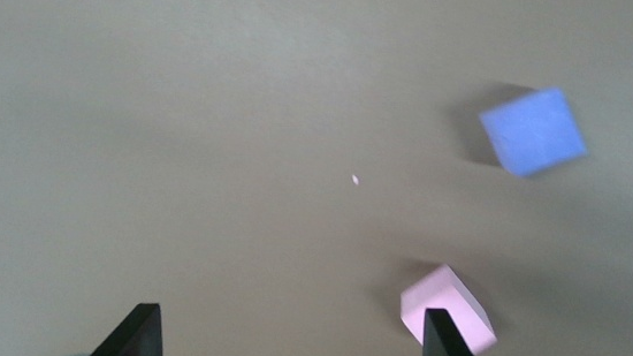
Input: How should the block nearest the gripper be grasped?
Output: Gently, by two opposite sides
Input: sideways offset the loose pink block at (x=463, y=313) vs gripper
Measure in metres. Format: JSON Count right as positive.
Output: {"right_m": 0.140}
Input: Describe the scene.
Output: Two small blocks, one blue and one pink, sit on a plain greyish-beige surface. The dark tips of a gripper show at the bottom edge, with one overlapping the pink block. A tiny pale speck lies near the middle of the surface.
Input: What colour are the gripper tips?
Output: Black
Input: How far must the jaws travel forward to reach the level of the loose pink block at (x=463, y=313)? Measure in metres. Format: JSON
Output: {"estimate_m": 0.236}
Input: Robot, how far are your fingertips from the loose purple block at (x=533, y=129)? Measure in metres. Format: JSON
Output: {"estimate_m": 0.299}
